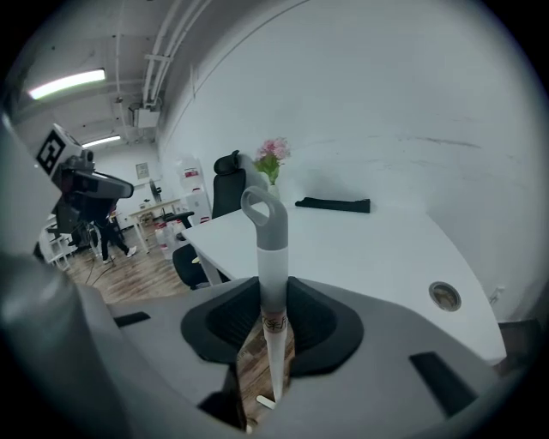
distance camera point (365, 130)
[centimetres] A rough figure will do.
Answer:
It's 43 centimetres away.
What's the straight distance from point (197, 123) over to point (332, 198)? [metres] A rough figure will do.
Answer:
That's roughly 1.74 metres.
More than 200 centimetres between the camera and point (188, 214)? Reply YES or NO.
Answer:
NO
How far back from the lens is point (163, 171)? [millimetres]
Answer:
Looks like 3555 millimetres.
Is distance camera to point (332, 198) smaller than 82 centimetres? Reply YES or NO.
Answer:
YES
